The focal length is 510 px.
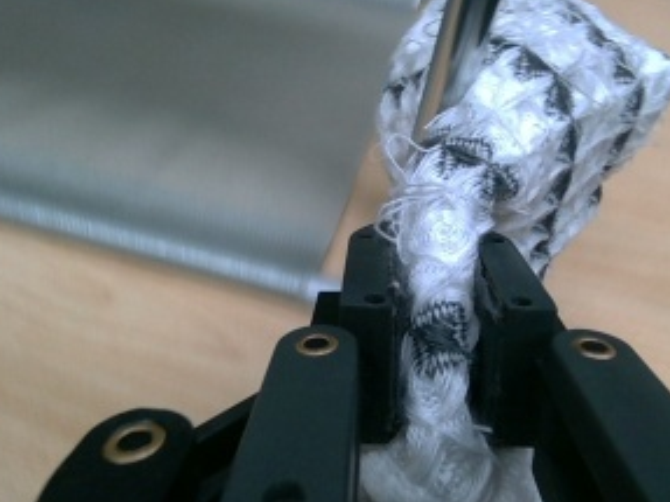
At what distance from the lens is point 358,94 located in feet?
0.877

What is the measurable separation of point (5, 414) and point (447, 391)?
13.3 cm

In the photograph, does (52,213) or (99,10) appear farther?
(99,10)

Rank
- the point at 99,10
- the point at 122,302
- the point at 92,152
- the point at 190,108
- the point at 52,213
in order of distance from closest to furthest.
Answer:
the point at 122,302 → the point at 52,213 → the point at 92,152 → the point at 190,108 → the point at 99,10

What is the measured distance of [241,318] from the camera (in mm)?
177

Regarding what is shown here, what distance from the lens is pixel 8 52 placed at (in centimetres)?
26.1

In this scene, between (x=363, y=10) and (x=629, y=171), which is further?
(x=363, y=10)

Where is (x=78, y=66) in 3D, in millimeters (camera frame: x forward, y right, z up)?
(259, -124, 90)

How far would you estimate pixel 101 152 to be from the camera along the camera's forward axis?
222mm

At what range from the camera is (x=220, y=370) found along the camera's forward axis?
165 mm

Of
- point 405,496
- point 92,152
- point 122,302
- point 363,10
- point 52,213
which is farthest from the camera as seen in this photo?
point 363,10

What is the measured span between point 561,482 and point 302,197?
164 millimetres

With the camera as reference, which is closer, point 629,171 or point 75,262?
point 75,262

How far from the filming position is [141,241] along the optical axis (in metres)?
0.194

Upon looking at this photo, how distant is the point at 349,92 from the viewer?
10.54 inches

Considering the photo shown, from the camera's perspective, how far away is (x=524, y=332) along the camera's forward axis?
7.5cm

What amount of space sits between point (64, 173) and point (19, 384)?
0.090 m

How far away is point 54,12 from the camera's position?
288 mm

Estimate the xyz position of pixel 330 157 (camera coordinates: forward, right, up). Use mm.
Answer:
(233, -2, 43)

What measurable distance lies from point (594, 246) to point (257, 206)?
14.5 centimetres

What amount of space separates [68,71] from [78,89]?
1.7cm

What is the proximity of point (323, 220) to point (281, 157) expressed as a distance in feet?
0.136

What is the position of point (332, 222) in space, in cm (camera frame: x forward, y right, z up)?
(20.8, 0.0, 1.1)
